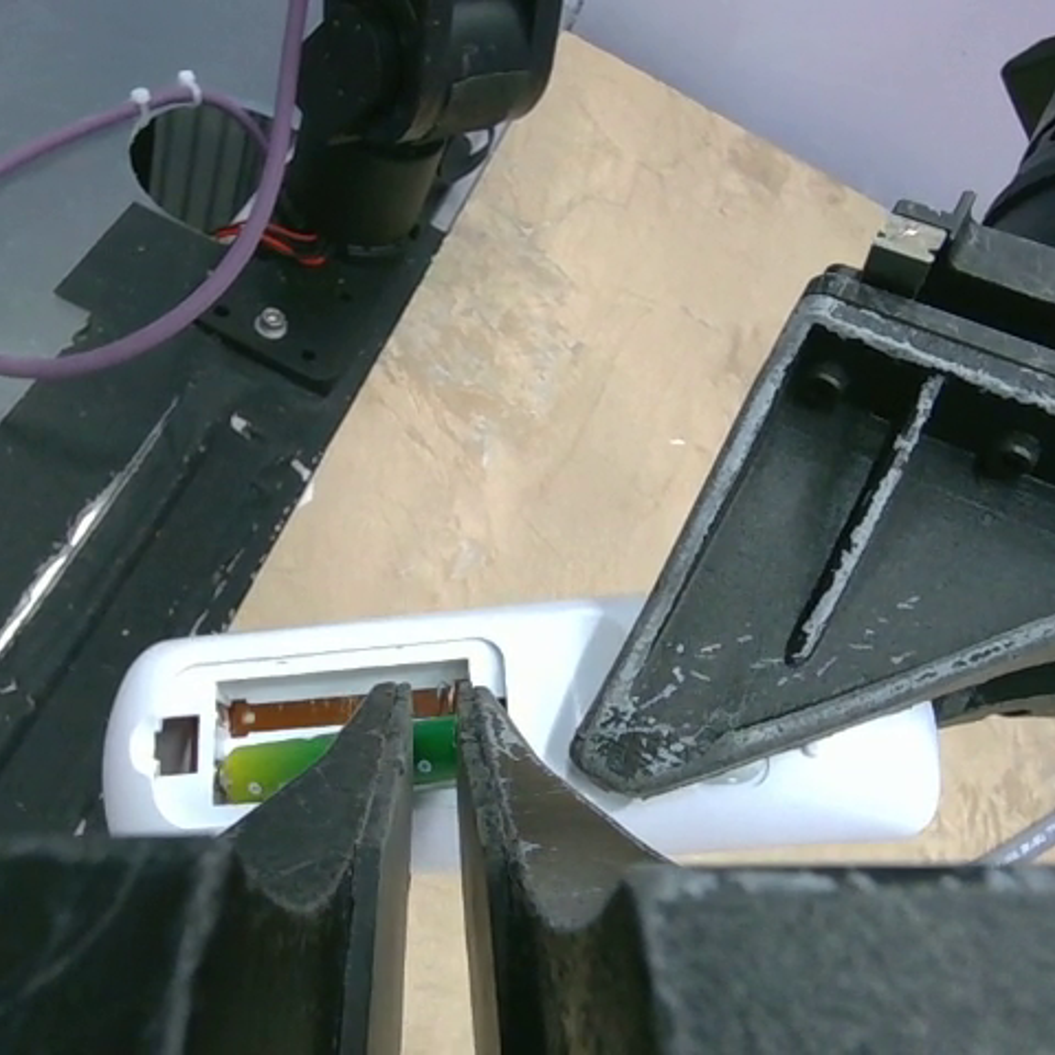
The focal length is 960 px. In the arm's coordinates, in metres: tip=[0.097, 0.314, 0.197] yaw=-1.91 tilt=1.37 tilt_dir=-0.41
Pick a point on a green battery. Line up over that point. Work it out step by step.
Green battery: pixel (258, 768)
Where the gripper would land: (255, 915)
Offset right in the image ≈ -0.024 m
Offset up in the image ≈ -0.005 m, ignoring height (the point only appears above the landing spot because of the viewpoint)
Image right, in the arm's axes = (cos(yaw), sin(yaw)) = (cos(-1.91), sin(-1.91)) = (-0.333, -0.943)
Image up, in the arm's axes = (-sin(yaw), cos(yaw)) = (0.943, -0.333)
Move = offset right × image right + offset up × image up = -0.024 × (-0.333, -0.943) + (-0.005) × (0.943, -0.333) = (0.003, 0.024) m
New position = tip + move = (0.097, 0.314) + (0.003, 0.024) = (0.100, 0.338) m
Length of the move = √(0.003² + 0.024²) = 0.024 m
Lined up before moving (within 0.02 m)? 0.024 ≥ 0.02, so no
